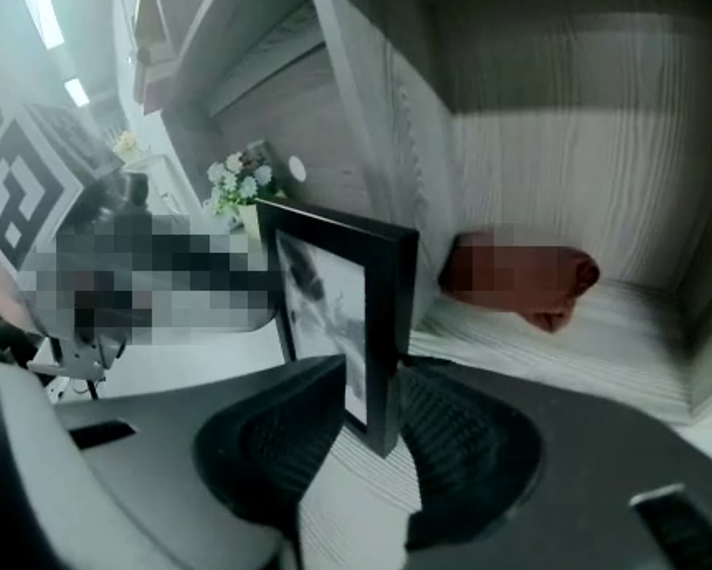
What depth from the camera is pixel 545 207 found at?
0.628ft

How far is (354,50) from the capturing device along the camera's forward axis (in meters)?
0.098

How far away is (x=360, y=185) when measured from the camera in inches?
13.46

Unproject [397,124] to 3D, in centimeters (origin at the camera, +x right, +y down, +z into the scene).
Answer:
(2.7, -10.5, 14.1)

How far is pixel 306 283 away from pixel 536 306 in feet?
0.631

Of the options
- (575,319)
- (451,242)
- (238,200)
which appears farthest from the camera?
(238,200)

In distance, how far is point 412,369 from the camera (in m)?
0.105

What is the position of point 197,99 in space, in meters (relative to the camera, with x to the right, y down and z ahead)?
(-0.396, -0.423, 0.439)

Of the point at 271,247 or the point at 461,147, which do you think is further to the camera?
the point at 461,147

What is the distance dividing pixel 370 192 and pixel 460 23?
17.4 centimetres

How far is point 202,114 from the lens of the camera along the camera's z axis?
1.607ft

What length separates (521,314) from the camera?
8.09 inches

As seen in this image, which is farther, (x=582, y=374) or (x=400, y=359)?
(x=582, y=374)

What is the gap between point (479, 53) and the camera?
0.136 meters

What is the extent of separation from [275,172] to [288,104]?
178 mm

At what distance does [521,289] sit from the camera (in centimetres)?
20.0

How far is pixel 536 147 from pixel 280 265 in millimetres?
229

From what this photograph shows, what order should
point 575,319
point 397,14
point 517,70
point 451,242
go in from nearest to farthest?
1. point 397,14
2. point 517,70
3. point 575,319
4. point 451,242

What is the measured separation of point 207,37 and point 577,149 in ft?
1.329

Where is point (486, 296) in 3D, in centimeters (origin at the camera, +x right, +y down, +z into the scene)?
(12.3, 1.4, 22.1)

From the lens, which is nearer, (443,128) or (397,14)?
(397,14)

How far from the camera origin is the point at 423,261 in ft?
0.704

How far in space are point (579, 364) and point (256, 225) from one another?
0.517 meters
